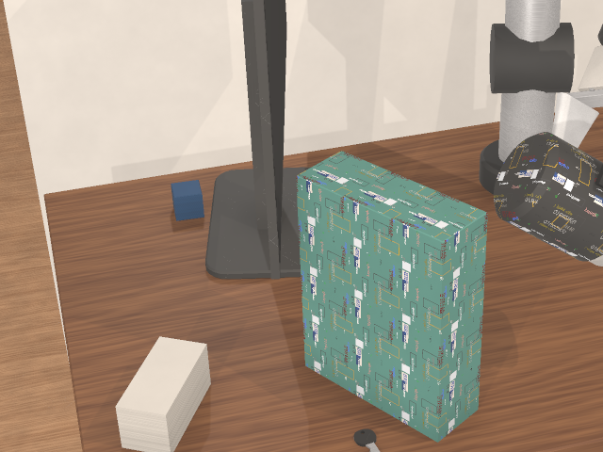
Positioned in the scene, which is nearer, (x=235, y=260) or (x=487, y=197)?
(x=235, y=260)

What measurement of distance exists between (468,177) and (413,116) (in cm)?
36.9

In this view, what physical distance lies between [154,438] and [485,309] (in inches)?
14.65

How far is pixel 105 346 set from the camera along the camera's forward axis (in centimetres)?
122.4

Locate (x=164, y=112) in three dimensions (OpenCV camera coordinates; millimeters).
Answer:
(-191, -158, 1718)

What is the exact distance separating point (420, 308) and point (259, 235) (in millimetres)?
371

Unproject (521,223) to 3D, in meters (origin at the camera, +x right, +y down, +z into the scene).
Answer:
(0.181, -0.002, 1.016)

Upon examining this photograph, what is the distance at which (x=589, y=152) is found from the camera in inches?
59.45

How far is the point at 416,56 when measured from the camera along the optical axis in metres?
1.772

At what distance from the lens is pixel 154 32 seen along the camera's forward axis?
165.3 cm

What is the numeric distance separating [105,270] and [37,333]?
1.068 metres

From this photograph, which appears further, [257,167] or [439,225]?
[257,167]

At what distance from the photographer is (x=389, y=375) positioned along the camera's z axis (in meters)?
1.095

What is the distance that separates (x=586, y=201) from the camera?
1003 millimetres

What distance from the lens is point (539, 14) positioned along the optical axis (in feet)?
4.345

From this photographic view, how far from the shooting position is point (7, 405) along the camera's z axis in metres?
2.178

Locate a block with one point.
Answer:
(163,395)

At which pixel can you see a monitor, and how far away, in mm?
(235, 187), 1452 mm

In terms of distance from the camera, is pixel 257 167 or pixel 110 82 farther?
pixel 110 82
